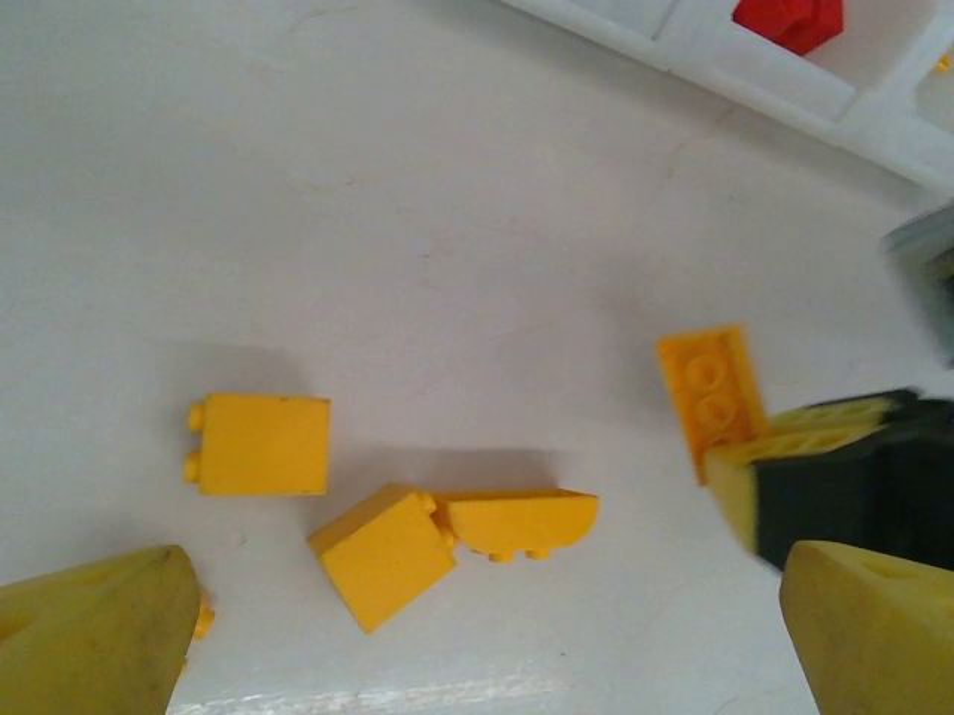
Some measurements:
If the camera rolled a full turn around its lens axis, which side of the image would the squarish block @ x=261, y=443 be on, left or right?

left

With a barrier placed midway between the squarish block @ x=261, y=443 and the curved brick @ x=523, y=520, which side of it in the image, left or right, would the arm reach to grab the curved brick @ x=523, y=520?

right

